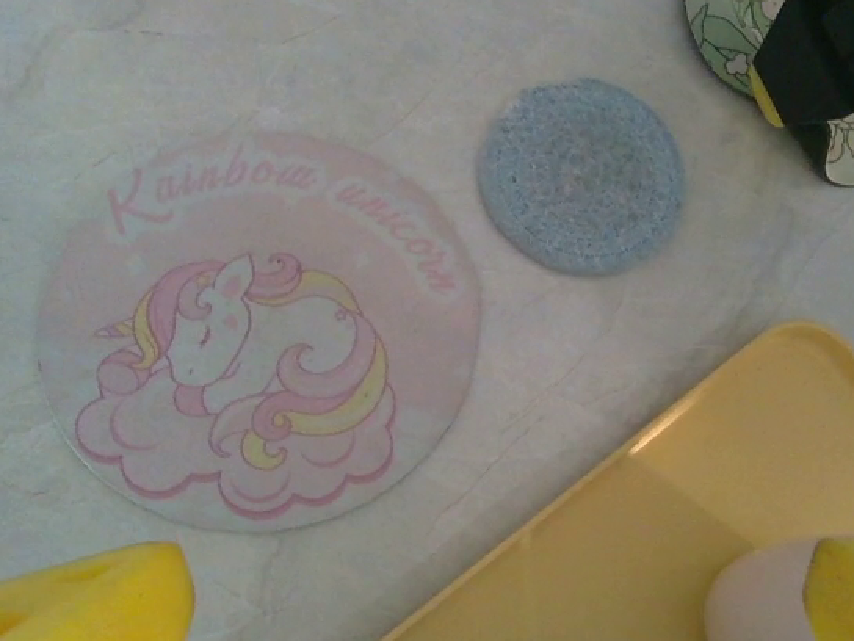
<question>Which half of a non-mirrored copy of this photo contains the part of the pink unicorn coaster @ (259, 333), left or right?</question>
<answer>left</answer>
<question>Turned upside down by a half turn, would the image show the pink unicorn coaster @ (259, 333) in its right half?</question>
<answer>yes</answer>
